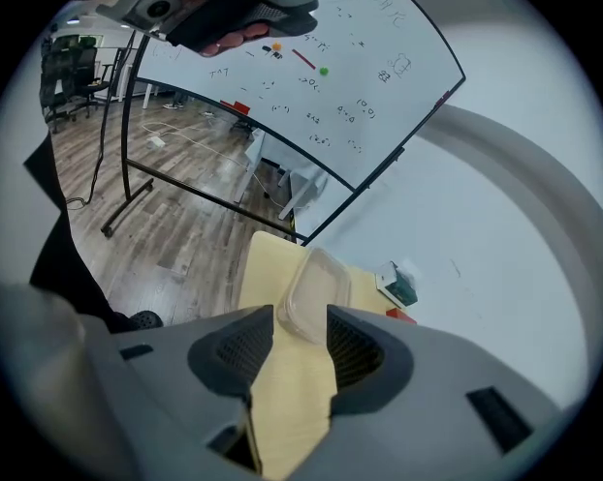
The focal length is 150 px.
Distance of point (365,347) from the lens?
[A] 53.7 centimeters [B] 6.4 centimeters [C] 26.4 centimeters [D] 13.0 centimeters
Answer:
B
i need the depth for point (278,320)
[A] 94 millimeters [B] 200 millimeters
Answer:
B
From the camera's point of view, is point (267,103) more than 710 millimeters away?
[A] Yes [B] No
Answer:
B
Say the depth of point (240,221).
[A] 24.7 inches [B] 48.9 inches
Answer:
B
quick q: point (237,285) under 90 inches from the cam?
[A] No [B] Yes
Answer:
B
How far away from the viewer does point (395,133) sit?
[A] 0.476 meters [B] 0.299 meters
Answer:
A
